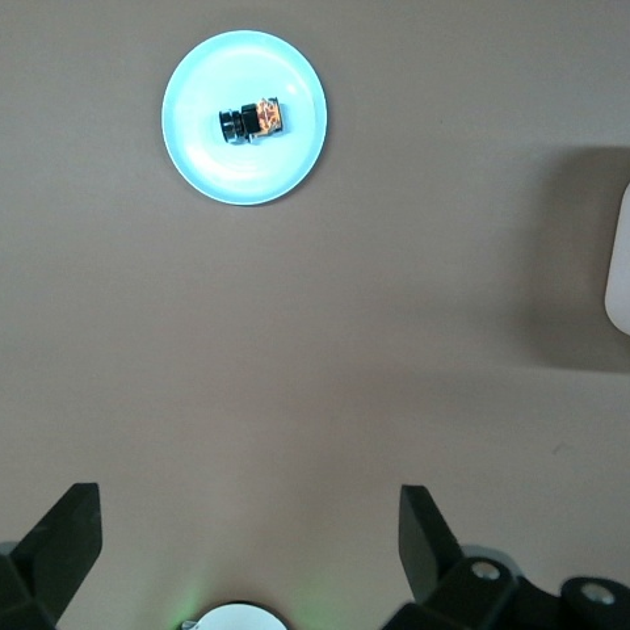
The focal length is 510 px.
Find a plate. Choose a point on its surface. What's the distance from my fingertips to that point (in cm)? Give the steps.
Where the fingertips would meet: at (250, 513), depth ≈ 16.4 cm
Plate: at (239, 68), depth ≈ 56.5 cm
Ahead = object depth − fingertip depth = 56.5 − 16.4 = 40.1 cm
Right of the fingertips ≈ -3.7 cm
Down from the fingertips ≈ -34.4 cm
Distance = √(ahead² + right² + down²) = √(40.1² + (-3.7)² + (-34.4)²) = 53.0 cm
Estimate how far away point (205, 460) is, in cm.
66.2
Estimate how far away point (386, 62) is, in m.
0.560
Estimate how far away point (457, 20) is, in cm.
54.8
